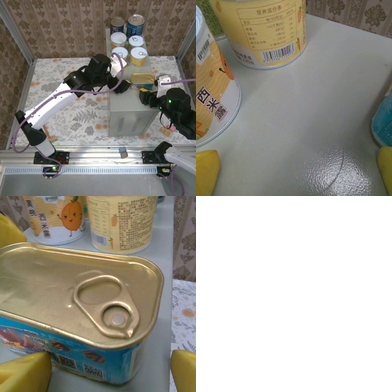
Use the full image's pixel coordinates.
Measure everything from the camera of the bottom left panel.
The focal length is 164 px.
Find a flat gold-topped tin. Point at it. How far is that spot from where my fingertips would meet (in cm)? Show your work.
Where the fingertips would meet: pixel (110, 358), depth ≈ 9.3 cm
Flat gold-topped tin: pixel (57, 288), depth ≈ 7.6 cm
Forward = object depth - fingertip depth = 7.6 - 9.3 = -1.7 cm
Right of the fingertips ≈ -2.5 cm
Down from the fingertips ≈ -3.9 cm
Total distance = sqrt(forward^2 + right^2 + down^2) = sqrt((-1.7)^2 + (-2.5)^2 + (-3.9)^2) = 4.9 cm
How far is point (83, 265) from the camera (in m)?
0.087
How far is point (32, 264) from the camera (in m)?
0.090
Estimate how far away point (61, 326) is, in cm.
6.2
